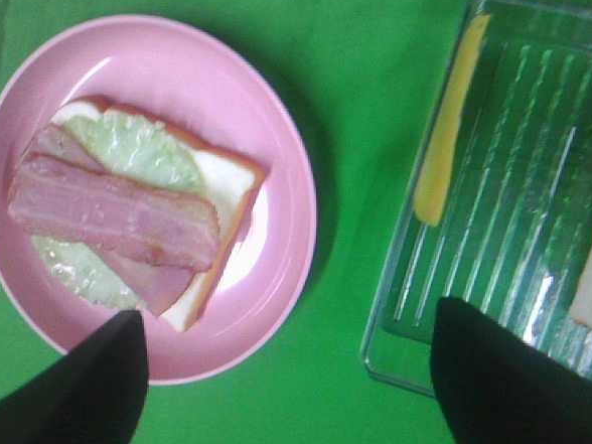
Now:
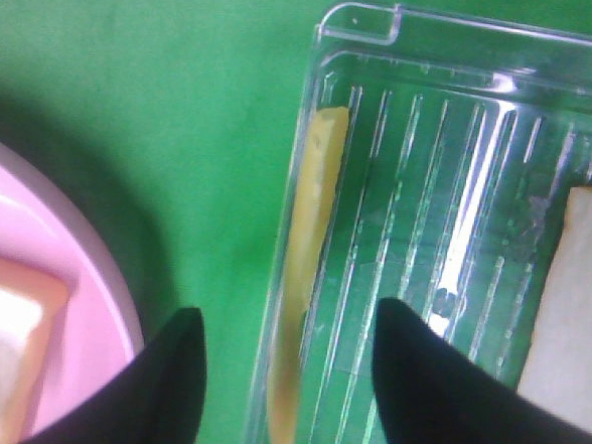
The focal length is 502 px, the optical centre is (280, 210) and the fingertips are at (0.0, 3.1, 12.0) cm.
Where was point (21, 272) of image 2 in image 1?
[236, 157]
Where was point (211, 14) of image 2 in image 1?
out of view
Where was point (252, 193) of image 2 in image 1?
[398, 115]
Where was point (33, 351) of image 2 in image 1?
[240, 210]
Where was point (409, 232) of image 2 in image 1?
[509, 147]
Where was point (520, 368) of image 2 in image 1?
[584, 259]
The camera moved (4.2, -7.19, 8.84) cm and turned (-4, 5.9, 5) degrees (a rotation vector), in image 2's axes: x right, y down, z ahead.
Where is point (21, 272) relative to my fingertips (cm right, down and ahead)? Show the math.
In image 1: (236, 157)
Lens distortion: small
Without the rotation = (236, 157) rotated by (4, -5.9, -5) degrees = (176, 127)
Disparity in x = 176 − 21 = 155 px
Pixels from centre = 176 − 280 = -104 px
Depth = (focal length × move right − pixels from centre × move ahead) ÷ disparity = (502 × 4.2 − (-104) × 8.84) ÷ 155 = (2108.4 − (-919.36)) ÷ 155 = 3027.76 ÷ 155 = 19.5 cm
Right of the camera = (x − centre x) × depth ÷ focal length = (21 − 280) × 19.5 ÷ 502 = -10.1 cm
Down from the camera = (y − centre y) × depth ÷ focal length = (272 − 210) × 19.5 ÷ 502 = 2.4 cm
Offset = (right, down, depth) − fingertips = (-10.1, 2.4, 19.5) − (0.0, 3.1, 12.0) = (-10.1, -0.7, 7.5) cm
Between the fingers? no
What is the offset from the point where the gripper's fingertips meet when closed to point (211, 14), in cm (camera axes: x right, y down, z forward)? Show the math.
In image 1: out of view, so can't triangulate
Depth ≈ 17.9 cm
Right of the camera = (x − centre x) × depth ÷ focal length = (211 − 280) × 17.9 ÷ 502 = -2.5 cm
Down from the camera = (y − centre y) × depth ÷ focal length = (14 − 210) × 17.9 ÷ 502 = -7.0 cm
Offset = (right, down, depth) − fingertips = (-2.5, -7.0, 17.9) − (0.0, 3.1, 12.0) = (-2.5, -10.1, 5.9) cm
Between the fingers? no
